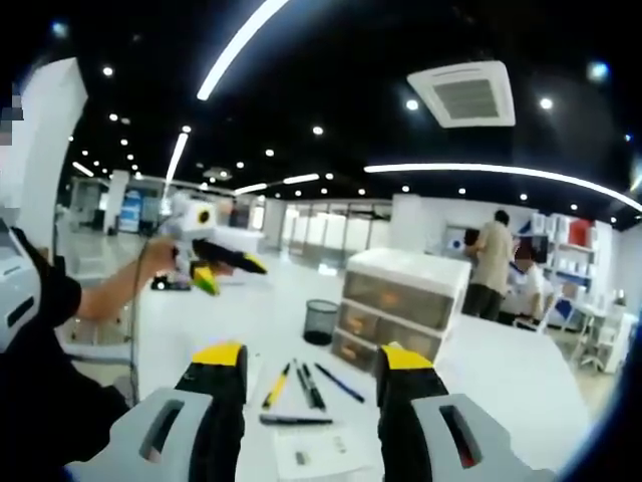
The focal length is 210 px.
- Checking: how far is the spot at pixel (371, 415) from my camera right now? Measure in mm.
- 248 millimeters
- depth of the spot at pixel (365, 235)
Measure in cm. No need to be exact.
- 514 centimeters
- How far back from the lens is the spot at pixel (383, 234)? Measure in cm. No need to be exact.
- 508 centimeters
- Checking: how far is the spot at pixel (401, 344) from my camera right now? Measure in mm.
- 320 millimeters
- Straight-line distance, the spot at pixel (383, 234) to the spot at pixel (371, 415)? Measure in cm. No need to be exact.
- 513 centimeters
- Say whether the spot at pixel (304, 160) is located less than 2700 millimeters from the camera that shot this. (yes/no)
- no
